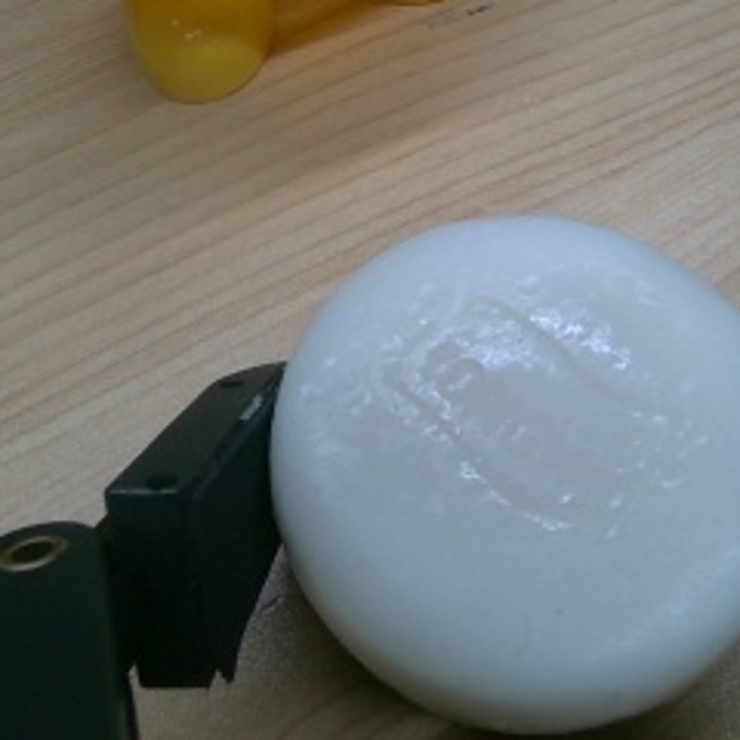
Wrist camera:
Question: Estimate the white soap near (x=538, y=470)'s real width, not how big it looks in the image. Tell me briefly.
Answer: About 59 millimetres.

